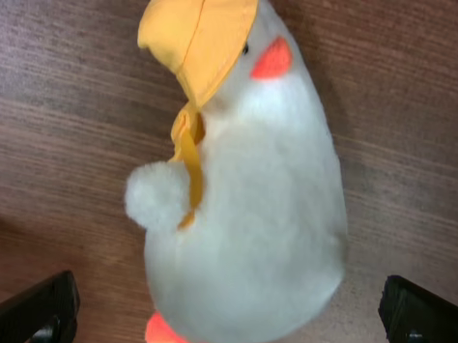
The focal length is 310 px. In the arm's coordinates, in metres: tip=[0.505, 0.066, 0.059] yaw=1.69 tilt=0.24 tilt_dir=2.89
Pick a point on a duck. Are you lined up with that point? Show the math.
Duck: at (236, 206)
Going straight down, the gripper lands at: (234, 287)
Error right in the image ≈ 0.001 m
Error up in the image ≈ 0.024 m
Image right, in the arm's axes = (cos(yaw), sin(yaw)) = (cos(1.69), sin(1.69)) = (-0.119, 0.993)
Image up, in the arm's axes = (-sin(yaw), cos(yaw)) = (-0.993, -0.119)
Move = error right × image right + error up × image up = 0.001 × (-0.119, 0.993) + 0.024 × (-0.993, -0.119) = (-0.024, -0.002) m
Goal = tip + move = (0.505, 0.066) + (-0.024, -0.002) = (0.481, 0.064) m
Length of the move = √((-0.024)² + (-0.002)²) = 0.024 m
Lined up (within 0.02 m)? 0.024 ≥ 0.02, so no
